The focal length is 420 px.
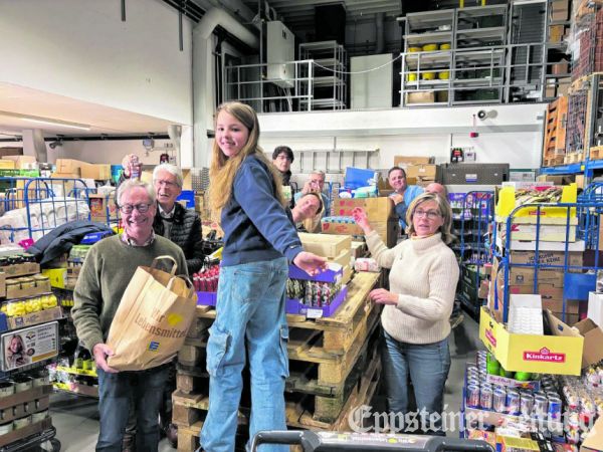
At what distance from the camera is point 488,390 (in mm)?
2178

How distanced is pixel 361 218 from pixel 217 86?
8.08 metres

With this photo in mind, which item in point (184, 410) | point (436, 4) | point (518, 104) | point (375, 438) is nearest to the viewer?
point (375, 438)

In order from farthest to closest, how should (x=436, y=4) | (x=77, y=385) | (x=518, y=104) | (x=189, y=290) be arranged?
(x=436, y=4) > (x=518, y=104) > (x=77, y=385) > (x=189, y=290)

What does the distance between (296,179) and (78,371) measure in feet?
24.3

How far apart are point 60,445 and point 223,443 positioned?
4.64 feet

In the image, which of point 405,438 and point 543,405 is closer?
point 405,438

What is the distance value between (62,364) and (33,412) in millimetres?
531

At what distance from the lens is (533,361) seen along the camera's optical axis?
208 centimetres

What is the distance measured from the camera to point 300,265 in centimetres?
149

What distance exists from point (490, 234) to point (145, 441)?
4.20 meters

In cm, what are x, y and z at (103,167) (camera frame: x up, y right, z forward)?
(127, -427, 900)

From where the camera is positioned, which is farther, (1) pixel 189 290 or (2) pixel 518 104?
(2) pixel 518 104

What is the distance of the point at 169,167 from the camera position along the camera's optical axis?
2.80 metres

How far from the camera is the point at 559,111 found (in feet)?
21.3

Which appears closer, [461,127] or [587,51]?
[587,51]

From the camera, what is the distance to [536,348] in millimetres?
2068

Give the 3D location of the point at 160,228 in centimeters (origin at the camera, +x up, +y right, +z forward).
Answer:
(-2, -91, 270)

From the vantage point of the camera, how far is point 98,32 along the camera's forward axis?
6.54 meters

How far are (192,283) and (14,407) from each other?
4.45 ft

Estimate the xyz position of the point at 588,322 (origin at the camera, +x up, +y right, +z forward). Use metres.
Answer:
(-0.54, 1.59, 2.31)

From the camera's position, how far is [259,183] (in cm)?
168

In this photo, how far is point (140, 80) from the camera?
7.50 m
